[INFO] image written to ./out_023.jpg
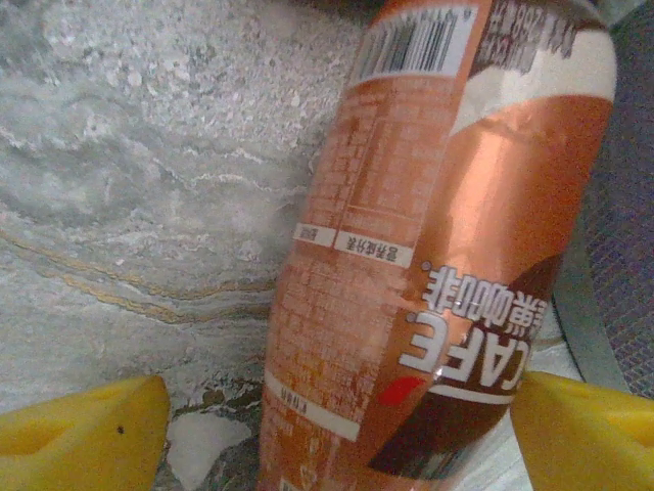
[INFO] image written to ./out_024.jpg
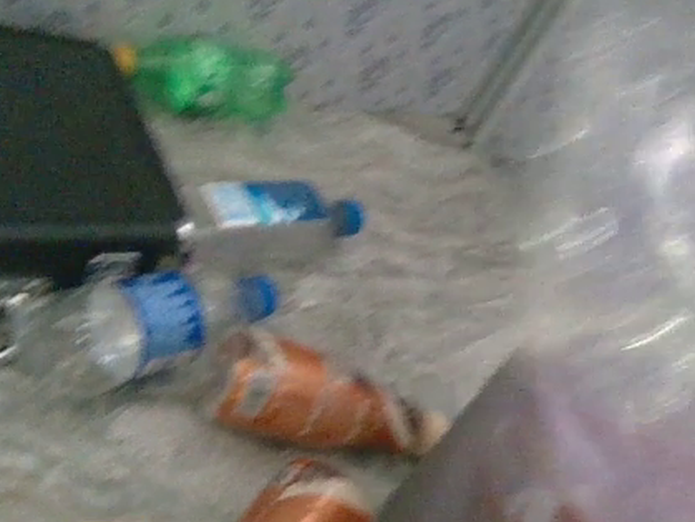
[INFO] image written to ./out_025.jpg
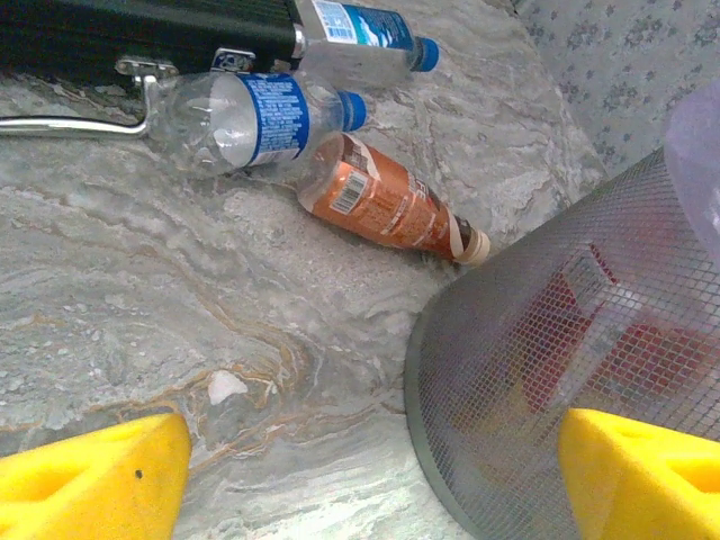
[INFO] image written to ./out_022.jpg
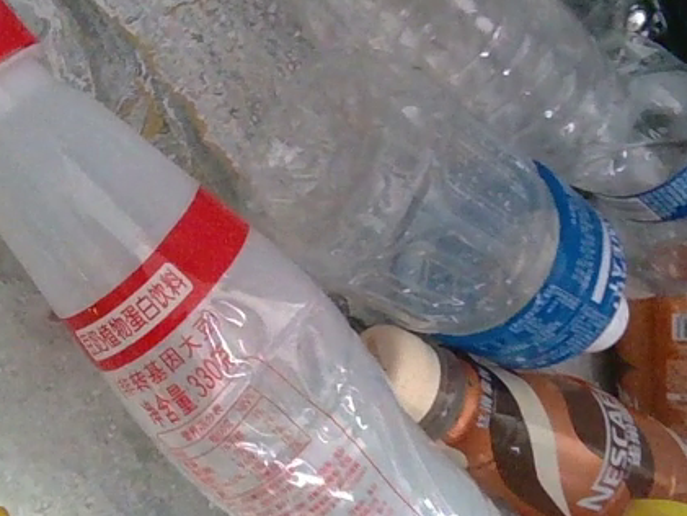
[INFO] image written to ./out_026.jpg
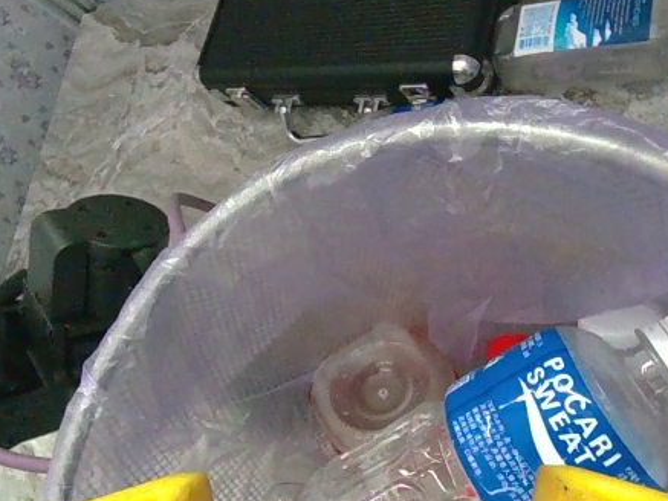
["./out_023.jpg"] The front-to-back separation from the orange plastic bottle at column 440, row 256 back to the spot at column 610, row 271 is 5.2cm.
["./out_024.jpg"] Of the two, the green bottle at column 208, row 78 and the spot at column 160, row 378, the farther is the green bottle at column 208, row 78.
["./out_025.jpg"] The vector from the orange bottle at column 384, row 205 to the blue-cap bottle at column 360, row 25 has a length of 16.5cm.
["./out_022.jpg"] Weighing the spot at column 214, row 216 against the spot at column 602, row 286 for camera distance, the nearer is the spot at column 214, row 216.
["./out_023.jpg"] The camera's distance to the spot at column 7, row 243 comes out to 10.0cm.
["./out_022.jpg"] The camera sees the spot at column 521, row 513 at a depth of 22.4cm.
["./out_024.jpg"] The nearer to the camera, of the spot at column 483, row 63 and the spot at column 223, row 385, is the spot at column 223, row 385.
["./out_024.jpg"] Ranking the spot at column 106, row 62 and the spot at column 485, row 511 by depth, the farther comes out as the spot at column 106, row 62.
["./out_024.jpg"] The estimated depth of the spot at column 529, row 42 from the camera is 83.4cm.
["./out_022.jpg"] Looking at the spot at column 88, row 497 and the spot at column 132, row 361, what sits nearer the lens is the spot at column 132, row 361.
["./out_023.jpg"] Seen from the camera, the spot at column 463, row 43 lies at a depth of 7.0cm.
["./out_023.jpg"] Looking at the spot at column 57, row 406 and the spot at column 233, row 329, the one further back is the spot at column 233, row 329.
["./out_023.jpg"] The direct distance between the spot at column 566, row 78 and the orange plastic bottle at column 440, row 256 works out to 3.9cm.
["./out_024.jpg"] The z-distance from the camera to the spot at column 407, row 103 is 84.5cm.
